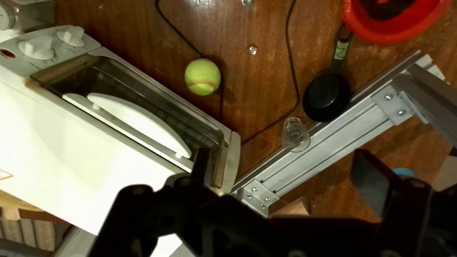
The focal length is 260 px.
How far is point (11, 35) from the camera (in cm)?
40.8
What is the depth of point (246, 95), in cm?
50.6
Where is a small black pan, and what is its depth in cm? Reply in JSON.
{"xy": [327, 92], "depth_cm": 48.2}
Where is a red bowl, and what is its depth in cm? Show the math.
Position in the image: (389, 31)
Edges: (345, 21), (434, 21)
Span in the image = 434 - 345 = 89 px
True span ~ 12.3 cm
Distance = focal length * true span / span in the image = 260 * 12.3 / 89 = 35.9 cm
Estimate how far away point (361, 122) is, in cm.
46.7
